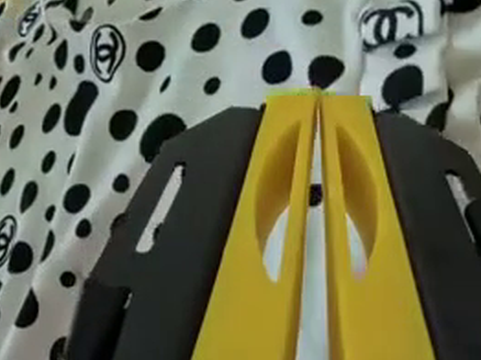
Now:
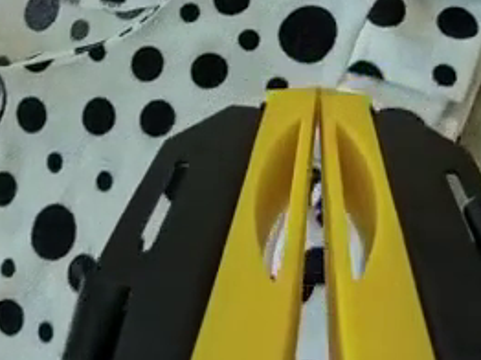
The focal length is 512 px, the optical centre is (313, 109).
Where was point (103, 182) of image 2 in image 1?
[211, 86]
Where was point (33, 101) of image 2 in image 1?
[151, 45]
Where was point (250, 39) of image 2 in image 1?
out of view
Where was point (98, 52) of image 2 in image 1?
out of view
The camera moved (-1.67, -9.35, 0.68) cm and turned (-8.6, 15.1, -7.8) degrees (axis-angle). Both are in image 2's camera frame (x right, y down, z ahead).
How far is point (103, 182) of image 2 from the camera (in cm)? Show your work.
Same point in image 1: (211, 86)
Lens distortion: too large to triangulate
Depth ~ 22.9 cm
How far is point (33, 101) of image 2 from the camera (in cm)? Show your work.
Same point in image 1: (151, 45)
Lens distortion: too large to triangulate
Depth ~ 24.2 cm
